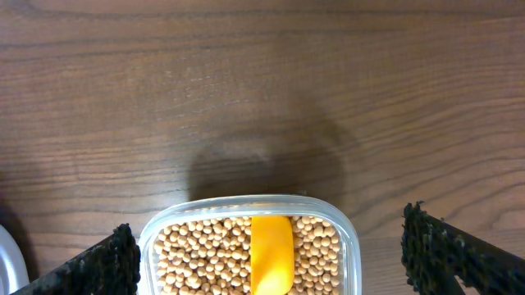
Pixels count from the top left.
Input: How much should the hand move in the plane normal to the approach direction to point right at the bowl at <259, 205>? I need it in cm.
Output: To center the bowl at <259, 205> on the tool axis, the gripper moves 0.1 centimeters left and 4.2 centimeters down.
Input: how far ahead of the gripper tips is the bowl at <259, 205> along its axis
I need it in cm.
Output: 7.8 centimeters or so.
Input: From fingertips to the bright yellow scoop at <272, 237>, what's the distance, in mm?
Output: 98 millimeters.
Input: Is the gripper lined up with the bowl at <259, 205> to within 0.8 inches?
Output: No
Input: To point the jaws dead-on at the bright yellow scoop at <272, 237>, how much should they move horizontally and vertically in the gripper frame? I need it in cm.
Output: Move the gripper 0.9 centimeters right and 6.6 centimeters down.
